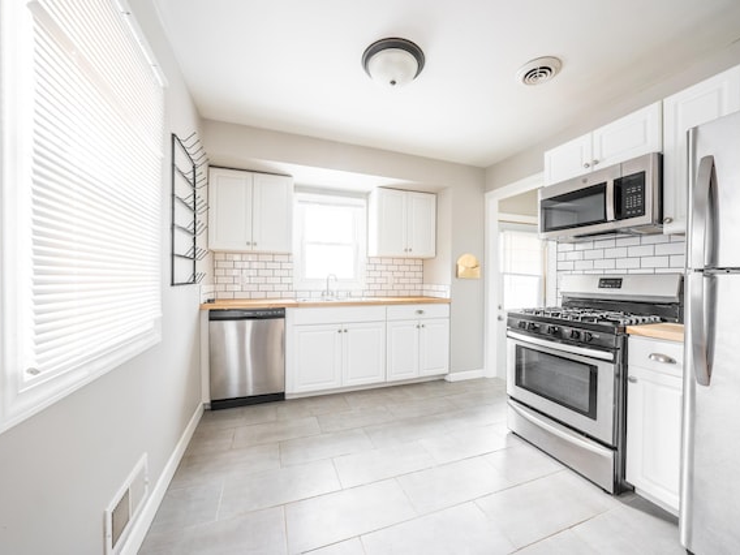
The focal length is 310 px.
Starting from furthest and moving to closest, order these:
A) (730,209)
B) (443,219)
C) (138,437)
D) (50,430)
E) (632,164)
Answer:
(443,219) > (632,164) > (138,437) > (730,209) > (50,430)

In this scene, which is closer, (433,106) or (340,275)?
(433,106)

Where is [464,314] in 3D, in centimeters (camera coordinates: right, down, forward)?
(112, 43, 361)

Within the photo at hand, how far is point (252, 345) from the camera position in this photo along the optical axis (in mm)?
2878

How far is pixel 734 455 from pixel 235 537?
2062 mm

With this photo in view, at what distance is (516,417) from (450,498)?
93cm

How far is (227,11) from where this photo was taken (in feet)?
5.39

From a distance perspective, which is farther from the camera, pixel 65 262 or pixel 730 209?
pixel 730 209

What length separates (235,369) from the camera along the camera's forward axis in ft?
9.31

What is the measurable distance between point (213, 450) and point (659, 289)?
3.16 meters

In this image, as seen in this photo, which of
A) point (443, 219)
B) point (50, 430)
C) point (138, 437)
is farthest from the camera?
point (443, 219)

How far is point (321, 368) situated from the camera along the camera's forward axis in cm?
305

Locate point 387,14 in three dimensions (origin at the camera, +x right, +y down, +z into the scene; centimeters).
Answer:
(10, -137, 161)

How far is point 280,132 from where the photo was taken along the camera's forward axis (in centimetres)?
293

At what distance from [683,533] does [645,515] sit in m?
0.29

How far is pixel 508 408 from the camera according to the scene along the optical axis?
92.8 inches

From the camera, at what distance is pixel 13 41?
745mm

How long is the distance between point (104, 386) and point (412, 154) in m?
3.17

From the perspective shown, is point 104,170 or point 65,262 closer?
point 65,262

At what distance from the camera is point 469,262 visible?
354 centimetres

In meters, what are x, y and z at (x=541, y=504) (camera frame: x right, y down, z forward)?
(0.90, 1.19, 1.60)

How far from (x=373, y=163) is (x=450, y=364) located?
2.37 meters

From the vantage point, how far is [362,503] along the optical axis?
5.34 feet
